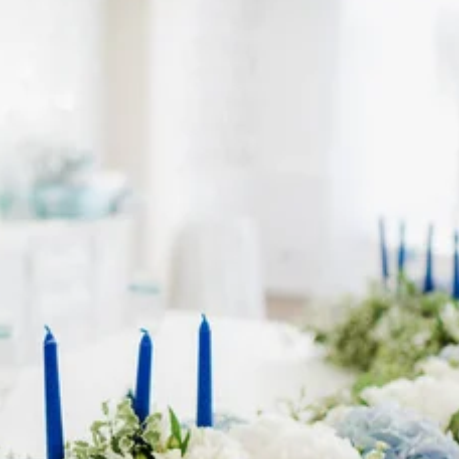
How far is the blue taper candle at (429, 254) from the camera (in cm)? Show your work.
Edges: (428, 224), (428, 292)
Real size ≈ 14.5 cm
Size in pixels = 292 - 224 = 68 px
Focal length ≈ 1200 px
Depth = focal length × real size / size in pixels = 1200 × 14.5 / 68 = 255.9 cm
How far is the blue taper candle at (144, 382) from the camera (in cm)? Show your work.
Edges: (145, 328), (141, 423)
Real size ≈ 10.7 cm
Size in pixels = √((145 - 141)² + (423 - 328)²) = 95 px
Depth = focal length × real size / size in pixels = 1200 × 10.7 / 95 = 135.2 cm
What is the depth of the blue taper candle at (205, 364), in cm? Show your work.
Edges: (205, 315), (205, 427)
Real size ≈ 13.0 cm
Size in pixels = 427 - 315 = 112 px
Depth = focal length × real size / size in pixels = 1200 × 13.0 / 112 = 139.3 cm
